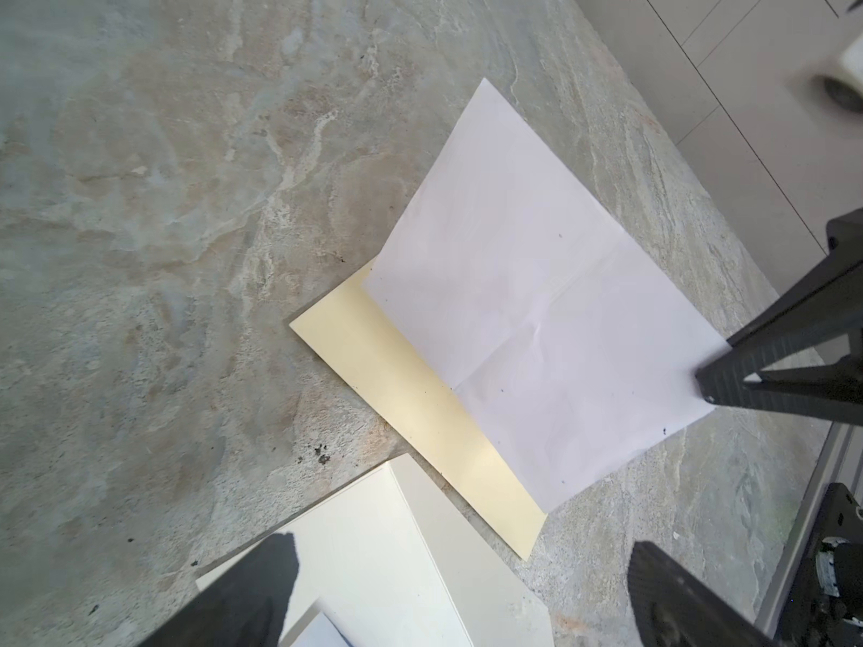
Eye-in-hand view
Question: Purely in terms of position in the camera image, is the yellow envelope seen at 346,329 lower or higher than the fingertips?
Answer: higher

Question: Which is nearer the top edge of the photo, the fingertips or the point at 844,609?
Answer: the fingertips

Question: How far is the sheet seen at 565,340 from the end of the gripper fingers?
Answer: approx 11.2 centimeters

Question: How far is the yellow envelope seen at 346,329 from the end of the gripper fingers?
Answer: approx 18.9 centimeters

